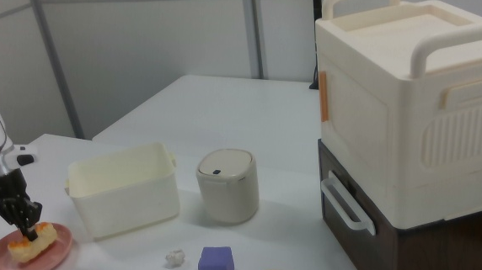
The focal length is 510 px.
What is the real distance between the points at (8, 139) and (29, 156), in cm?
5.6
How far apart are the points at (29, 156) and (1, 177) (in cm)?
8.0
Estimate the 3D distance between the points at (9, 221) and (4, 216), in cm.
1.6
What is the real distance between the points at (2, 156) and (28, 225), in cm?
17.9
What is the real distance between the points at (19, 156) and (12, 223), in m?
0.18
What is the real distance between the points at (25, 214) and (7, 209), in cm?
4.0
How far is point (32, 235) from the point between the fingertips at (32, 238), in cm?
2.3
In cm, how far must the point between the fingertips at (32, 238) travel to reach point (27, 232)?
2.9
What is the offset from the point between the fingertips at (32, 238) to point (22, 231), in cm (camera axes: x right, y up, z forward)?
-1.6, 1.7, -1.8
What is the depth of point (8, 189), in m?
1.09
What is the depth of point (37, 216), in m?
1.15
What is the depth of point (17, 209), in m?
1.13
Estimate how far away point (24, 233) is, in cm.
118.0
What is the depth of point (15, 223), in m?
1.17
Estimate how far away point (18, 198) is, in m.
1.12
